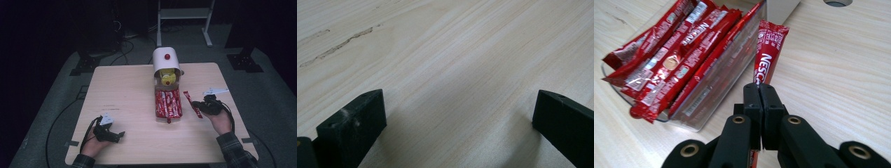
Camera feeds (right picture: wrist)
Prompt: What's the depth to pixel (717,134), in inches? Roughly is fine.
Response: ~7 in

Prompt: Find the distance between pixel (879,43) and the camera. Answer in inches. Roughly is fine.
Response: ~8 in

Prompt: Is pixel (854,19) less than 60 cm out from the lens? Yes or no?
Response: Yes

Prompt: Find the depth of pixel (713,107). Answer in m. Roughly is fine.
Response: ~0.18 m

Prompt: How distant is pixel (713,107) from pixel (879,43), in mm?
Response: ~243 mm

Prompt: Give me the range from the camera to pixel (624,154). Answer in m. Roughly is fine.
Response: ~0.17 m

